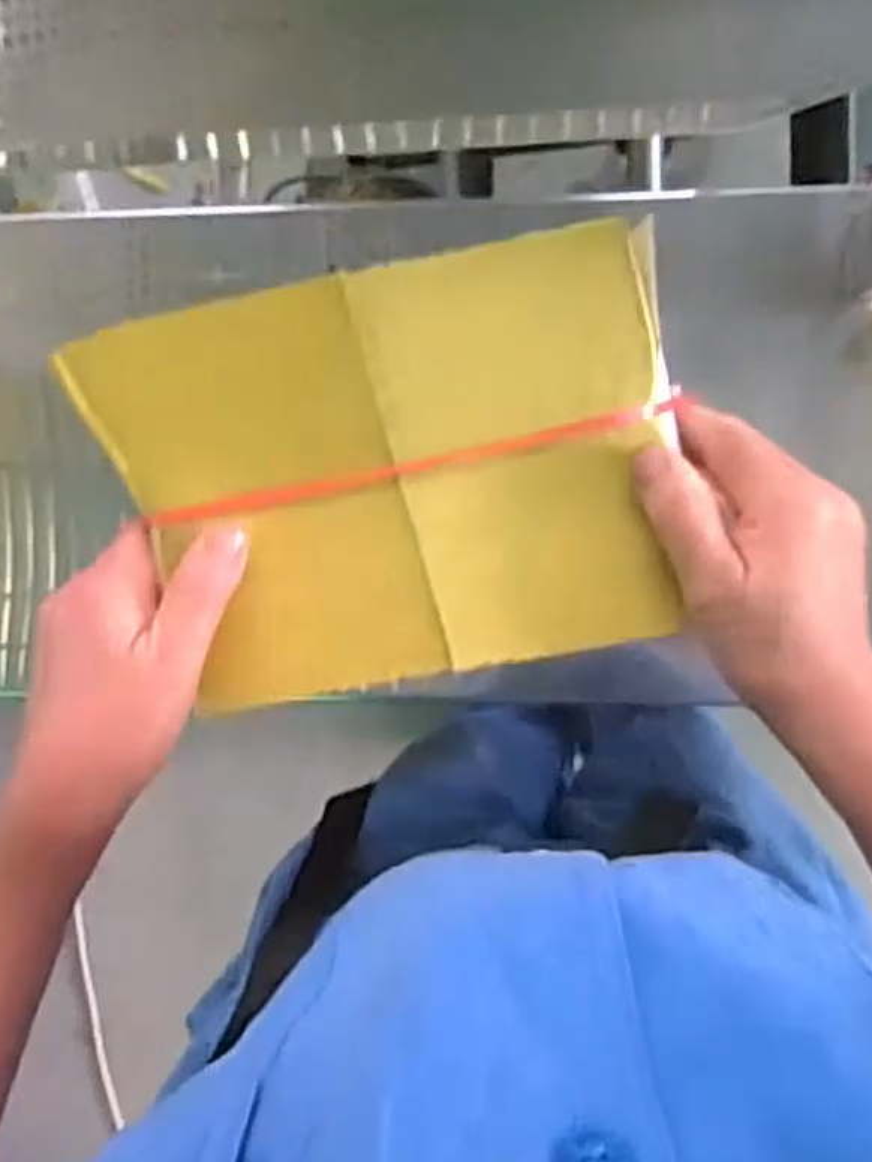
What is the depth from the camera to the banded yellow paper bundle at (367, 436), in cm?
39.2
